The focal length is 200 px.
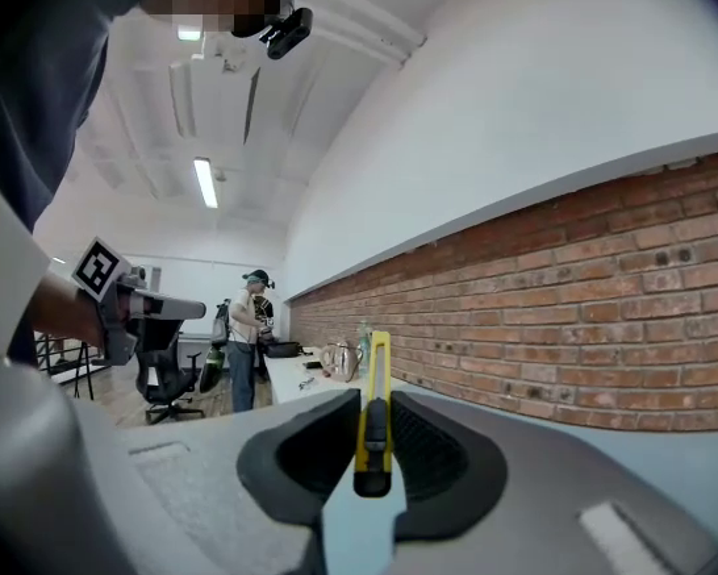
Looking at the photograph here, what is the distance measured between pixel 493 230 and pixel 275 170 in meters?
2.80

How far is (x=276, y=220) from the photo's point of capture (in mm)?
3745

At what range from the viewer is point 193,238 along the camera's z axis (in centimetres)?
309.0

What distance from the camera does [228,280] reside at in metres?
3.28

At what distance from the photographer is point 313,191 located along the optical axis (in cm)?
235.1

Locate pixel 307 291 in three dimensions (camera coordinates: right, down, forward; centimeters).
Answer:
(-62.3, 4.5, 236.5)

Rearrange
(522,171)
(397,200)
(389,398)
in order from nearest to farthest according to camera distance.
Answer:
(389,398), (522,171), (397,200)

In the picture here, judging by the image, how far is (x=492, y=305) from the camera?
58.3cm

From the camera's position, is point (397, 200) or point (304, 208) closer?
point (397, 200)

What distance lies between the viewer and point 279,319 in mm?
3608

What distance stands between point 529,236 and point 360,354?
2.978 ft

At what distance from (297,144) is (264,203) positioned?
1482 mm

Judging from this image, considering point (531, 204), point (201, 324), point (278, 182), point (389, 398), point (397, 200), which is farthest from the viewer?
point (201, 324)

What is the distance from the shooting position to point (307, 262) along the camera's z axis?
2233 millimetres

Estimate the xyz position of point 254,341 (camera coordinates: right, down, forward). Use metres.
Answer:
(-0.889, 0.446, 1.565)

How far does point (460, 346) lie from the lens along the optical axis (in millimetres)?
673

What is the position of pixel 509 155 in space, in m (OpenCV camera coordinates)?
(0.417, -0.382, 0.423)

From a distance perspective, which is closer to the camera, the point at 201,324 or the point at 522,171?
the point at 522,171

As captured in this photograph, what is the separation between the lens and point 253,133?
1.80 m

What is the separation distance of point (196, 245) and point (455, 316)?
4.19 m

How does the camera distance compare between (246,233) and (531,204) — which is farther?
(246,233)

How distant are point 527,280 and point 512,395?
36.3 cm

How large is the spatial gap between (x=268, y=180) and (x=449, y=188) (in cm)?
284.9
